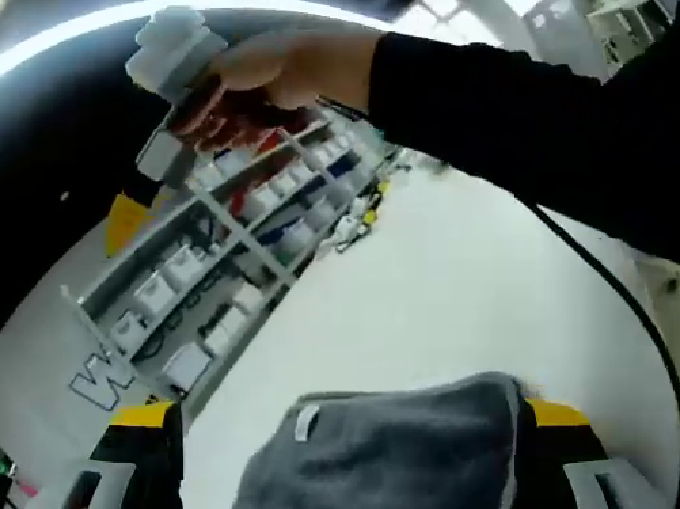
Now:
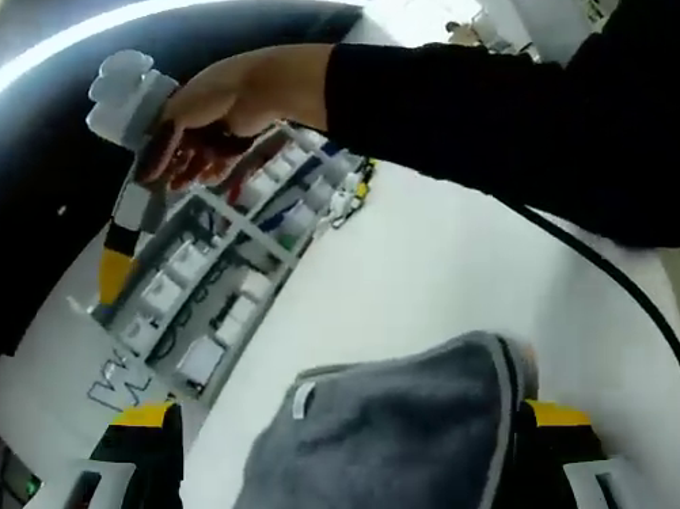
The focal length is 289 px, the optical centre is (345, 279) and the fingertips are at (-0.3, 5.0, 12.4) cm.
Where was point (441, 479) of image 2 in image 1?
[454, 505]
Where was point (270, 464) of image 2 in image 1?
[269, 484]
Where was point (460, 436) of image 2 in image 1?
[472, 467]
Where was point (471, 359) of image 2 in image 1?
[486, 398]
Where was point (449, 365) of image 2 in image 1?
[465, 403]
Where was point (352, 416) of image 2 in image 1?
[363, 442]
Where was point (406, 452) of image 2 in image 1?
[420, 480]
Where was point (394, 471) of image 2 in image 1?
[408, 498]
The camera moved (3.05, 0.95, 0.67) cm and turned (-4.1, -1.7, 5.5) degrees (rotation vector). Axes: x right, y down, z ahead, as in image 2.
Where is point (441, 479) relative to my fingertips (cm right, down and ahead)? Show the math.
Same point in image 1: (454, 505)
Lens distortion: too large to triangulate
Depth ≈ 13.0 cm
Right of the camera ≈ 5.5 cm
Down from the camera ≈ 11.5 cm
From the fingertips = (right, down, depth) − fingertips = (5.5, 11.5, 13.0) − (-0.3, 5.0, 12.4) = (5.8, 6.5, 0.6) cm
Would the fingertips close on that exact spot? no
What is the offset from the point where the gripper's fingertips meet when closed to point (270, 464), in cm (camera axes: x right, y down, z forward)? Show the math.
Same point in image 1: (269, 484)
Lens distortion: too large to triangulate
Depth ≈ 29.8 cm
Right of the camera ≈ -9.3 cm
Down from the camera ≈ 23.1 cm
From the fingertips = (right, down, depth) − fingertips = (-9.3, 23.1, 29.8) − (-0.3, 5.0, 12.4) = (-9.0, 18.1, 17.4) cm
Would the fingertips close on that exact spot? no
